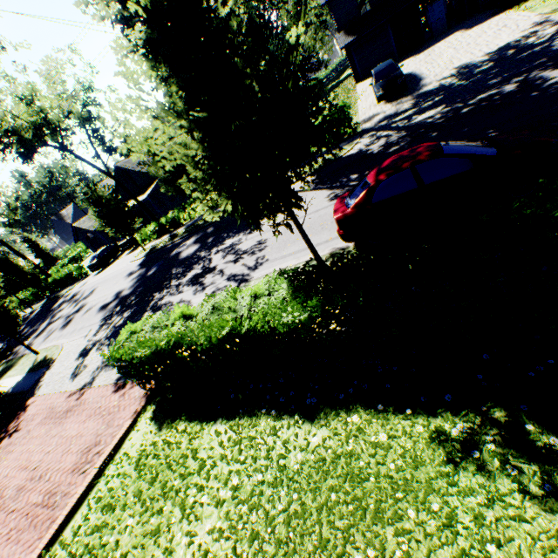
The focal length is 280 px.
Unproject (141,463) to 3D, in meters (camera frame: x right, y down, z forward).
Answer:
(-2.80, 3.76, 5.69)

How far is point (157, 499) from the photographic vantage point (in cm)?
471

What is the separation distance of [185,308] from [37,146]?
20807mm

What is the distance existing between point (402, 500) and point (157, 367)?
5621 millimetres

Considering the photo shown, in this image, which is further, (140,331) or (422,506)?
(140,331)

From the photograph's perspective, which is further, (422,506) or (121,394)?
(121,394)

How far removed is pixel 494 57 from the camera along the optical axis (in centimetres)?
1444

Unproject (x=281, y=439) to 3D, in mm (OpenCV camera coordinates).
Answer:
(35, 2608, 4523)

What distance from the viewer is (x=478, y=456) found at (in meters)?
3.12

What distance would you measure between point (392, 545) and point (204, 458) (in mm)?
3292

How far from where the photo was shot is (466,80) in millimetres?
14180

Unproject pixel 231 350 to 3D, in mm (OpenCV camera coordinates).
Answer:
(-942, 1409, 5531)

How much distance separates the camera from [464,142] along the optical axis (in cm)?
649

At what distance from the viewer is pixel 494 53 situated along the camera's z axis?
14711 mm

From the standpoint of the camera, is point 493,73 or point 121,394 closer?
point 121,394

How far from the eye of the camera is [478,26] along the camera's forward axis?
18.9 metres

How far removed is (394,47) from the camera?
25375mm

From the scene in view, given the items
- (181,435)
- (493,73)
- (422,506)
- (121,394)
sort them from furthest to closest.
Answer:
(493,73), (121,394), (181,435), (422,506)

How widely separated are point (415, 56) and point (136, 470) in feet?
99.7

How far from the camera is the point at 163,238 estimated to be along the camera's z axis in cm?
2458

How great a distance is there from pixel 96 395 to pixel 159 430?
4579 millimetres

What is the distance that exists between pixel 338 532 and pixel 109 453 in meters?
5.71

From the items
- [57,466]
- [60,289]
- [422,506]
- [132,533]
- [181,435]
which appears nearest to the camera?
[422,506]
